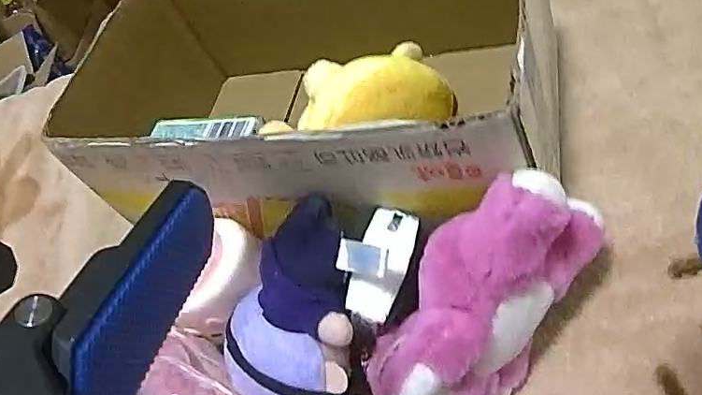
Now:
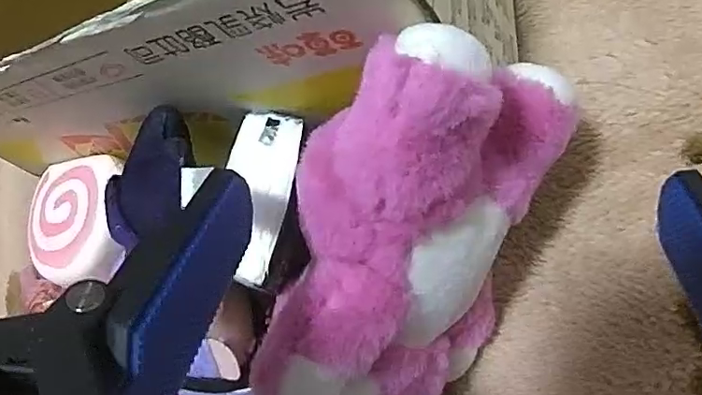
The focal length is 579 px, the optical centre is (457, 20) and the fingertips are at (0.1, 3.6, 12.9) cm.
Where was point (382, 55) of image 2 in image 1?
[503, 185]
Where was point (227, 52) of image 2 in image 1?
[389, 167]
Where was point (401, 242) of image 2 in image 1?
[496, 299]
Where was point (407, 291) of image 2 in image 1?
[490, 332]
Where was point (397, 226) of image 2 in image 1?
[496, 287]
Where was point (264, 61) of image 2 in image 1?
[412, 176]
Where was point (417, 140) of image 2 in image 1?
[520, 236]
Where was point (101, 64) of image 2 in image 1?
[285, 158]
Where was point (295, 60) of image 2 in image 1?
[434, 179]
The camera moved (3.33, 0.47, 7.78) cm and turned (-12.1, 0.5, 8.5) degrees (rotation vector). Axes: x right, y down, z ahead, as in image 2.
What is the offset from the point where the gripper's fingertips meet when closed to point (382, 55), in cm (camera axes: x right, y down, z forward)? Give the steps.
In image 1: (503, 185)
Lens distortion: small
With the camera's turn undone = (503, 185) rotated by (12.1, -0.5, -8.5) degrees = (511, 51)
Disparity in x = 511 - 382 = 129 px
Pixels from centre = 511 - 457 = 54 px
Depth = (focal length * move right - pixels from centre * move ahead) / disparity = (579 * 3.33 - 54 * 7.78) / 129 = (1928.07 - 420.12) / 129 = 1507.95 / 129 = 11.7 cm
Right of the camera = (x - centre x) * depth / focal length = (382 - 457) * 11.7 / 579 = -1.5 cm
Down from the camera = (y - centre y) * depth / focal length = (55 - 20) * 11.7 / 579 = 0.7 cm
Offset = (right, down, depth) - fingertips = (-1.5, 0.7, 11.7) - (0.1, 3.6, 12.9) = (-1.6, -2.9, -1.2) cm
If I closed now, would that point be between the fingertips? no
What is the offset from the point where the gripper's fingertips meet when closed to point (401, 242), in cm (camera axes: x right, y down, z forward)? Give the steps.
In image 1: (496, 299)
Lens distortion: too large to triangulate
Depth: about 11.4 cm
Right of the camera: about -1.2 cm
Down from the camera: about 4.6 cm
Offset = (right, down, depth) - fingertips = (-1.2, 4.6, 11.4) - (0.1, 3.6, 12.9) = (-1.3, 1.0, -1.5) cm
If I closed now, would that point be between the fingertips? yes
